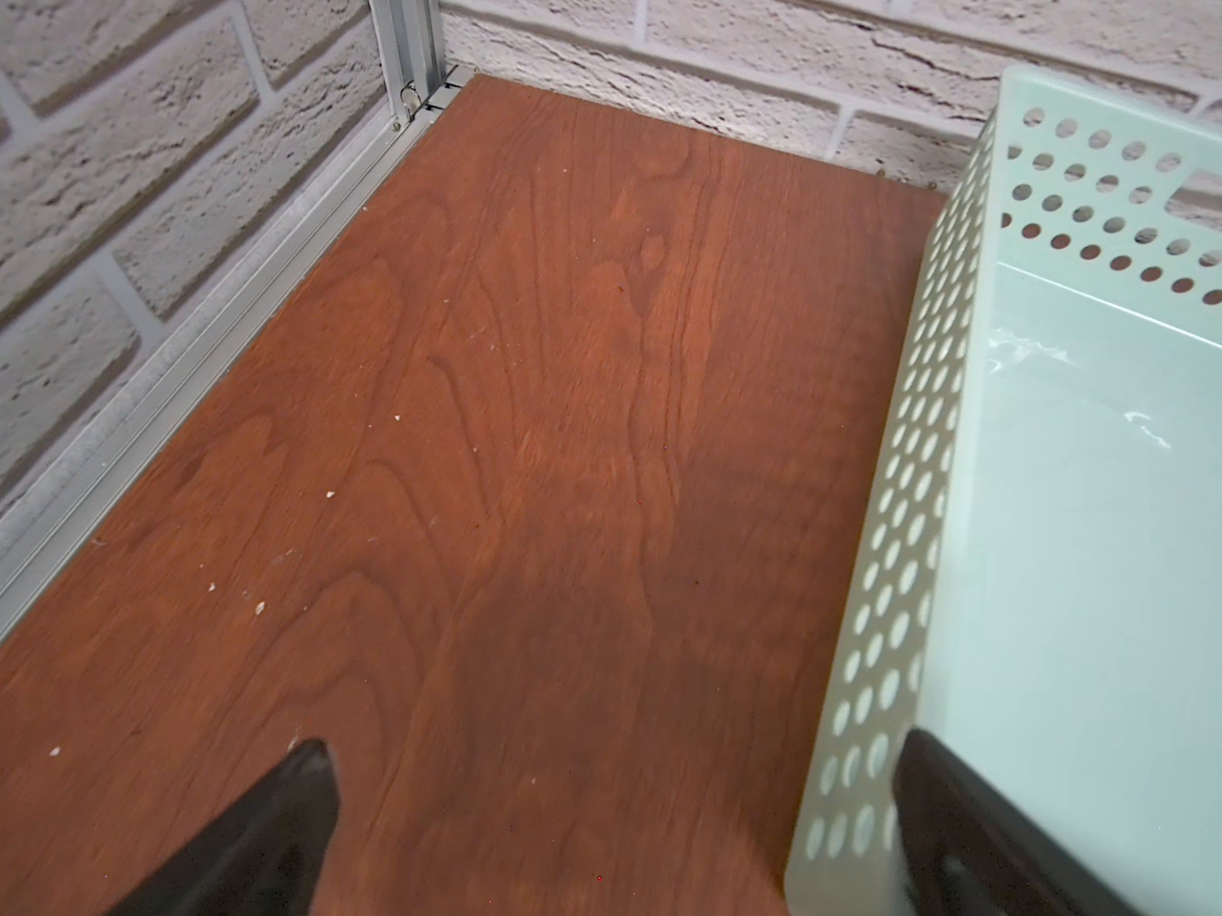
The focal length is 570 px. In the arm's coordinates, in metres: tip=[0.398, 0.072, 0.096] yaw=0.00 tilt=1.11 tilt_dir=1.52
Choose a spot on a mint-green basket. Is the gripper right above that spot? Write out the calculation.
Mint-green basket: at (1156, 525)
Spot straight below the gripper: (592, 804)
Offset right in the picture ~ 0.225 m
Offset up in the picture ~ 0.090 m
Picture right, in the arm's axes = (cos(yaw), sin(yaw)) = (cos(0.00), sin(0.00)) = (1.000, 0.000)
Picture up, in the arm's axes = (-sin(yaw), cos(yaw)) = (0.000, 1.000)
Move = offset right * picture right + offset up * picture up = 0.225 * (1.000, 0.000) + 0.090 * (0.000, 1.000) = (0.225, 0.090) m
New position = tip + move = (0.398, 0.072) + (0.225, 0.090) = (0.623, 0.162) m
Distance to move = sqrt(0.225**2 + 0.090**2) = 0.242 m
Lined up (within 0.02 m)? 0.242 >= 0.02, so no
